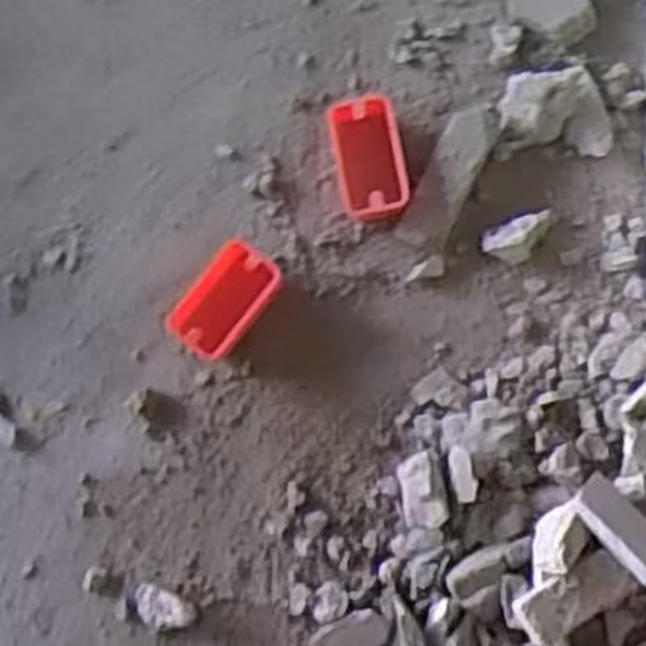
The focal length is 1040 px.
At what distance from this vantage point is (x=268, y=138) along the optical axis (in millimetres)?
1034

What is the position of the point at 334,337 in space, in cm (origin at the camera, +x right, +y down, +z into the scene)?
(1.1, 1.4, 100.4)

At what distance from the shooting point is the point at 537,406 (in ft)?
3.152

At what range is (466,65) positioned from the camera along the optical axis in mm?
1020

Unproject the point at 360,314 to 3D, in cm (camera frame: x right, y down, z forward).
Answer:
(3.6, -0.8, 100.4)

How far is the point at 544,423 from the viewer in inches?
37.67

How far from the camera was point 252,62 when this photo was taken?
3.426 feet

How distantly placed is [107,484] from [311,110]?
418 millimetres

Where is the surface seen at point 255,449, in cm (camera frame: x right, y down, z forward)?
(-6.5, 12.2, 100.2)

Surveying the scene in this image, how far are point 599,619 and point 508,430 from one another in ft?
0.620

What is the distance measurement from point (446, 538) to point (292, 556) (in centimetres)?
14.9

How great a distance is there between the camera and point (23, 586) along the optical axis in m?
1.015

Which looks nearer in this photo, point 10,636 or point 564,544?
point 564,544

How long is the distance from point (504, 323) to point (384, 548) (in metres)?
0.242

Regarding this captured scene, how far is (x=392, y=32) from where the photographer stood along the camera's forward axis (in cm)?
103.1

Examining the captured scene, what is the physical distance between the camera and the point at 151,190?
1042 millimetres

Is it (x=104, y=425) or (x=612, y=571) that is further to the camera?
(x=104, y=425)

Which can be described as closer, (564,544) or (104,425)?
(564,544)

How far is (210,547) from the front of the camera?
0.998m

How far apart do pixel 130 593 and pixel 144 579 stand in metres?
0.019

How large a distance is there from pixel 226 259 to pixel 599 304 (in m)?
0.350
